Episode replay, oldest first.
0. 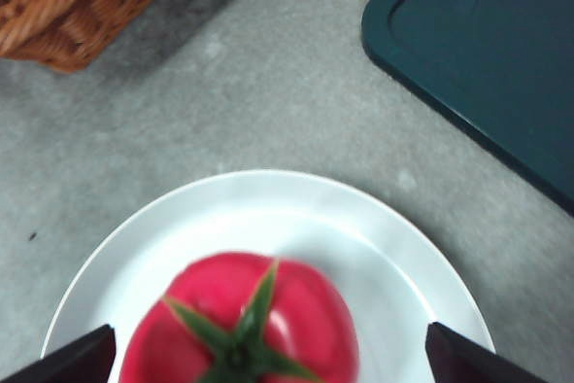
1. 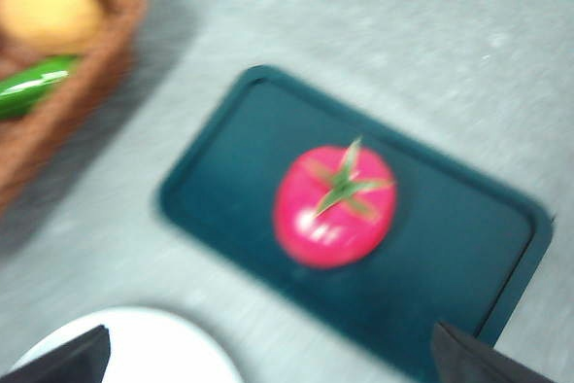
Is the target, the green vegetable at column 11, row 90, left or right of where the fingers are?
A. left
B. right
A.
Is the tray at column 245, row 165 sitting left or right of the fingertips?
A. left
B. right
A.
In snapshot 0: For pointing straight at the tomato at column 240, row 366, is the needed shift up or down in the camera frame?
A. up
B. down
B.
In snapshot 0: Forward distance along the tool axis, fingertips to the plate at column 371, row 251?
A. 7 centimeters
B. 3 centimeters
A.
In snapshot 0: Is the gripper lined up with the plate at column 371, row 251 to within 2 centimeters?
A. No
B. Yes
A.
